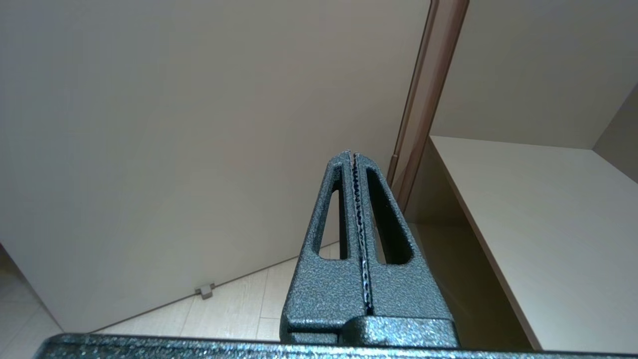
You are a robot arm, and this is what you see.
Which one is farther, camera-wise: the spot at pixel column 452, row 97 or the spot at pixel column 101, row 81? Answer: spot at pixel column 452, row 97
Report the depth value at the spot at pixel column 488, row 31. Answer in centimetres. Leave out the unit. Answer: 73.7
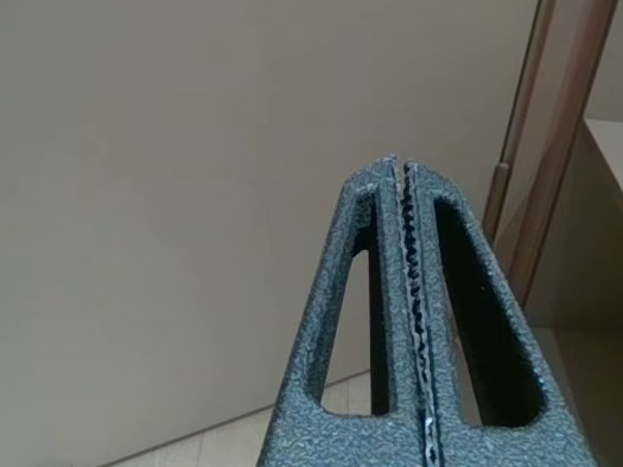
Which one is farther, camera-wise: the spot at pixel column 145, row 55 or the spot at pixel column 37, row 315? Answer: spot at pixel column 37, row 315
Report the depth value at the spot at pixel column 507, row 172. Answer in centimetres. Leave out the unit. Answer: 98.1
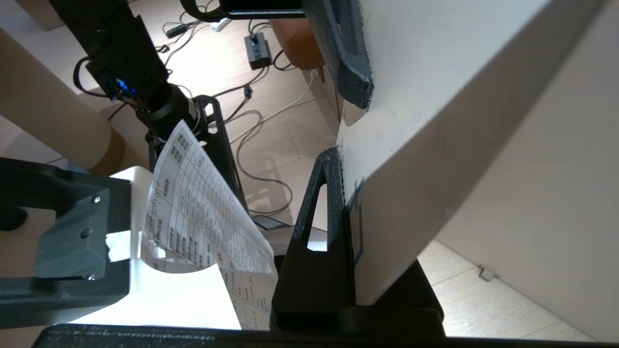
Which one is farther, camera-wise: the spot at pixel column 180, row 266 or the spot at pixel column 165, row 285? Answer: spot at pixel column 180, row 266
Report the depth value at the spot at pixel column 52, row 122. Answer in centimetres. Leave out the unit. Answer: 109.2
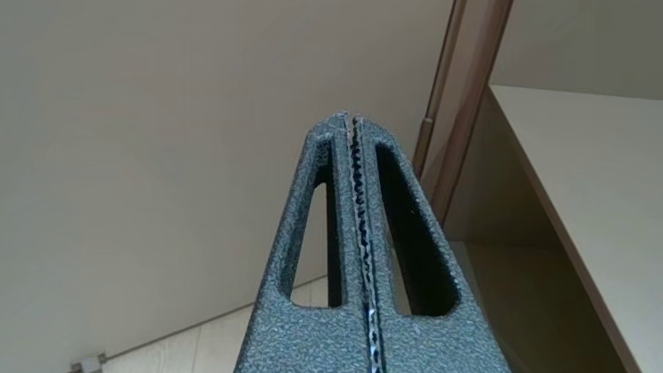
Which one is farther, camera-wise: the spot at pixel column 97, row 20 or the spot at pixel column 100, row 334? Answer: spot at pixel column 100, row 334
Report the depth value at the spot at pixel column 165, row 258. Answer in centimetres. Leave out the unit. Answer: 87.3
